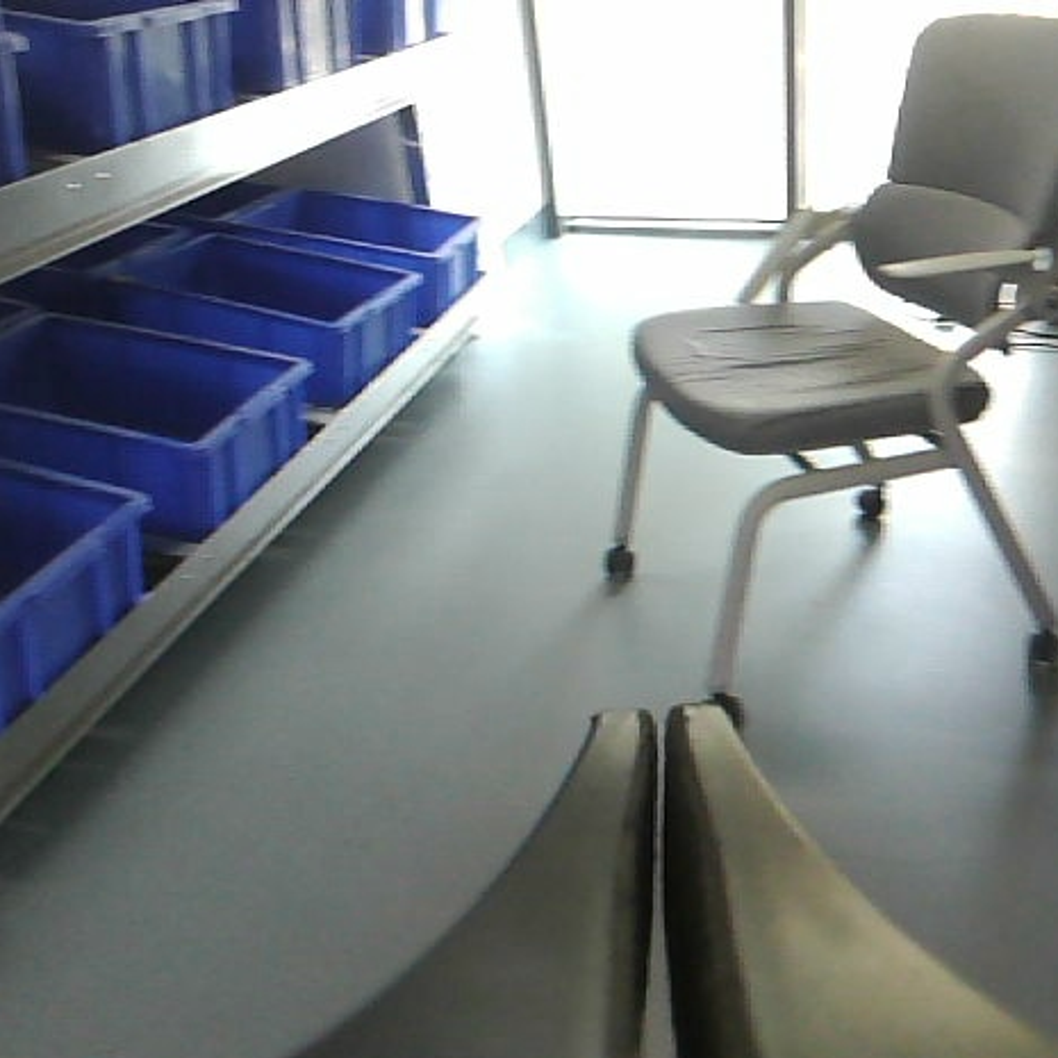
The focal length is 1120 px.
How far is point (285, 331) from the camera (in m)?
2.05
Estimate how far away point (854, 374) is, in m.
1.57
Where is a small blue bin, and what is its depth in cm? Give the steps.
Location: (422, 240)
Opposite edges: (286, 190), (471, 284)
Size in the image = sqrt((471 - 286)^2 + (284 - 190)^2) = 208 px
Physical size ≈ 45.9 cm
Distance = focal length * physical size / size in the image = 1120 * 45.9 / 208 = 247.2 cm
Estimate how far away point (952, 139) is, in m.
1.63
